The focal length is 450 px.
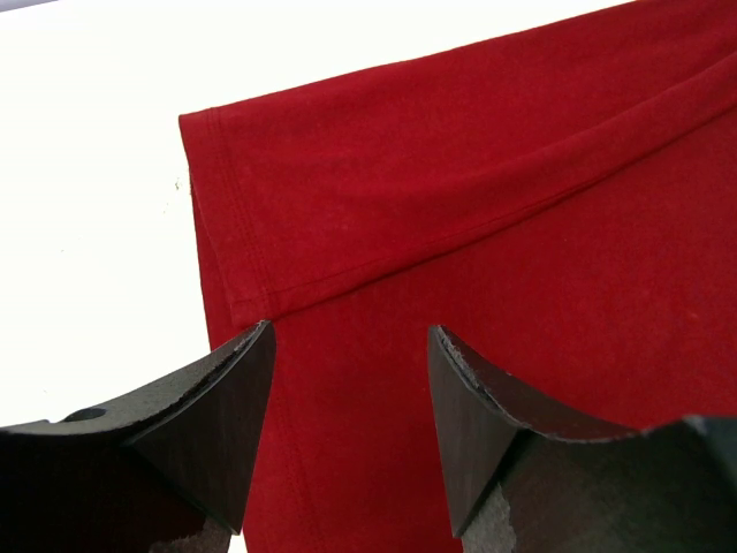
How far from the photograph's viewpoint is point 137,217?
26.8 cm

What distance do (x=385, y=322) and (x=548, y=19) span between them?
9.03 inches

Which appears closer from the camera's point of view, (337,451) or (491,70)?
(337,451)

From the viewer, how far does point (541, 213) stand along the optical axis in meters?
0.246

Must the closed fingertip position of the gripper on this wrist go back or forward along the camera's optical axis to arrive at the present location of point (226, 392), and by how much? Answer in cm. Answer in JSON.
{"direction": "back", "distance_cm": 5.0}

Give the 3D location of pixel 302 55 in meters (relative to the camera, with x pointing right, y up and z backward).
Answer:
(-0.043, 0.148, -0.298)

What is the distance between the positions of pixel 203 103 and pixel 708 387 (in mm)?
328

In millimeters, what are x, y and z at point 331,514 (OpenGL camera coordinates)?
(-17, -109, -208)

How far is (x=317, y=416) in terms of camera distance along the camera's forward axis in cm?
22.2

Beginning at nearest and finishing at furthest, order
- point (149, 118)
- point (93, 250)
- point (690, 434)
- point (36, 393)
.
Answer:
1. point (690, 434)
2. point (36, 393)
3. point (93, 250)
4. point (149, 118)

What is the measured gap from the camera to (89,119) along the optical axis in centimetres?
29.4

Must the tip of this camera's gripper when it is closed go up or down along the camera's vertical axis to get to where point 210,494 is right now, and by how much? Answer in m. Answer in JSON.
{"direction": "down", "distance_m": 0.026}

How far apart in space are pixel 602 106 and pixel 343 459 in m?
0.243

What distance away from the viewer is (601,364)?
0.221 metres

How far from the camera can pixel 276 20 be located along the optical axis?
30.9 cm

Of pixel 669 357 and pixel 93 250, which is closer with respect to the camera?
pixel 669 357

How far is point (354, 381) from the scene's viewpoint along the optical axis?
22.6cm

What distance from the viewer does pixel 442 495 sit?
20.9 centimetres

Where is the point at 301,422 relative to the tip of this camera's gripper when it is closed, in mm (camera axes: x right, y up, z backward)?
(-26, -53, -72)

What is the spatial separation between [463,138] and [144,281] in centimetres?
20.0

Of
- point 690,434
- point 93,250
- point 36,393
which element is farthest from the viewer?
point 93,250

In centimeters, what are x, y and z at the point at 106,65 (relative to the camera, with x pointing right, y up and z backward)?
(-17.9, 14.8, -30.7)

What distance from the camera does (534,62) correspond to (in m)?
0.273

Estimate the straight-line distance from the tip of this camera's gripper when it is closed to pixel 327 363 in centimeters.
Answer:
8.5

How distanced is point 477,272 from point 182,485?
19.0 centimetres

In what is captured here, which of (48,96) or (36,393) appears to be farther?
(48,96)

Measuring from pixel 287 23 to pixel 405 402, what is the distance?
0.858ft
